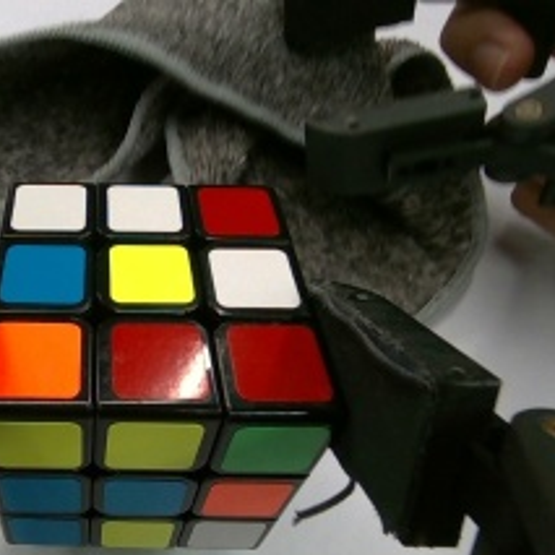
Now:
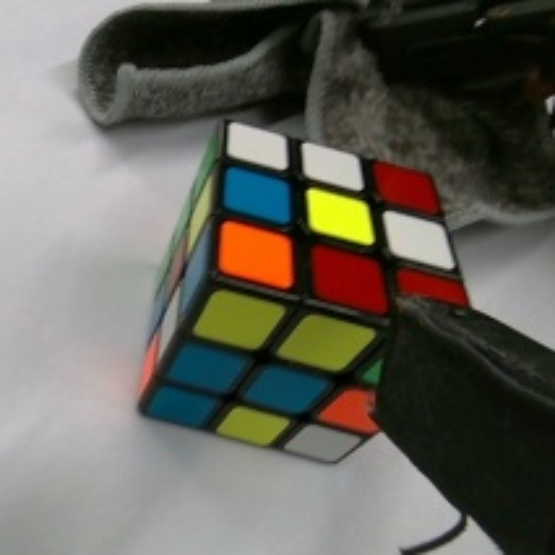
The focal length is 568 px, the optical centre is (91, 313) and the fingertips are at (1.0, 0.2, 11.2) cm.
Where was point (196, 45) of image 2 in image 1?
[69, 92]
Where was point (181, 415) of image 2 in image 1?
[53, 538]
